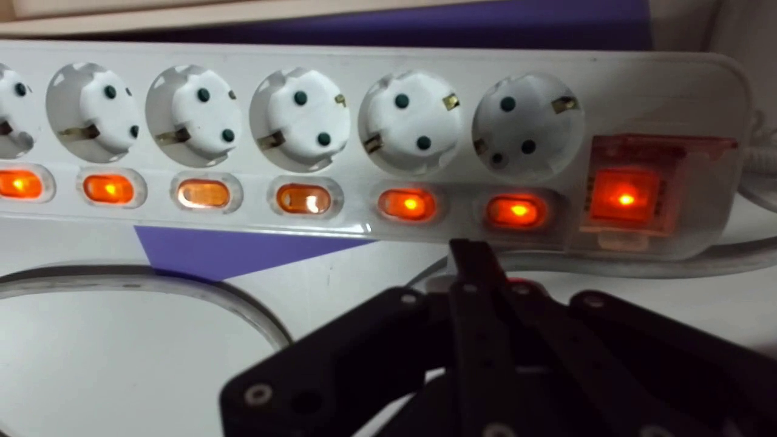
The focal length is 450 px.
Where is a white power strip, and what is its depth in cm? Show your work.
Location: (298, 108)
Edges: (373, 238), (376, 48)
Apparent size = √((376 - 373)² + (238 - 48)²) = 190 px
True size ≈ 7.2 cm
Distance from the camera = focal length · true size / apparent size = 450 · 7.2 / 190 = 17.1 cm
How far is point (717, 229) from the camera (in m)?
0.16
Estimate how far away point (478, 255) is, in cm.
15.3
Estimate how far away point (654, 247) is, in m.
0.17
